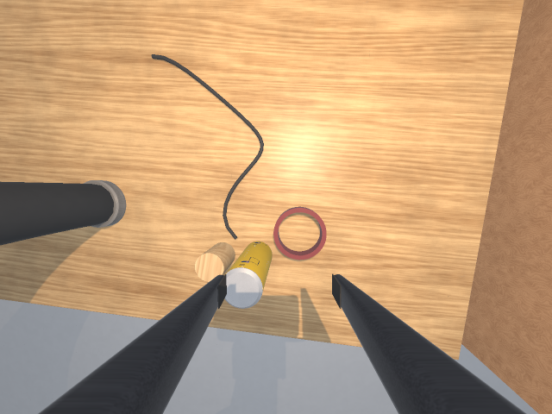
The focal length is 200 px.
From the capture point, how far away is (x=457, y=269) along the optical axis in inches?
13.75

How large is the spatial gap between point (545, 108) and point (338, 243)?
1.276 ft

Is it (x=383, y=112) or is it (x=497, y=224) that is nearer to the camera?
(x=383, y=112)

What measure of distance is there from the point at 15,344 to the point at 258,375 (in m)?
1.96

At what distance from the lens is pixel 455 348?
0.36 meters

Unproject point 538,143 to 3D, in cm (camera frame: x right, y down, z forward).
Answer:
(42.4, -10.2, 31.9)

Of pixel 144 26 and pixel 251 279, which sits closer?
pixel 251 279

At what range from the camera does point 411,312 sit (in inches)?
14.25

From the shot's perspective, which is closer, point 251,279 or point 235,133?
point 251,279

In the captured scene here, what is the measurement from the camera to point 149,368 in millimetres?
61

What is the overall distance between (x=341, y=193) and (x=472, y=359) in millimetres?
1841

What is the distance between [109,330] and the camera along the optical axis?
1.50 m

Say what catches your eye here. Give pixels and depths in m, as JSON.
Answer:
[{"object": "cylinder", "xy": [215, 261], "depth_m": 0.313}, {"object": "can", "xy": [248, 275], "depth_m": 0.239}]

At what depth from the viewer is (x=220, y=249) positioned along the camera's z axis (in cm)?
33.7

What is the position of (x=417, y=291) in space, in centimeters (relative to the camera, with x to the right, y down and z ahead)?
(25.7, 15.2, 35.8)

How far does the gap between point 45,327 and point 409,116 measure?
8.527 ft

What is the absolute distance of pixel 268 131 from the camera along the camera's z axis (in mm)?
353

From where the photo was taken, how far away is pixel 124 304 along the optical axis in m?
0.41
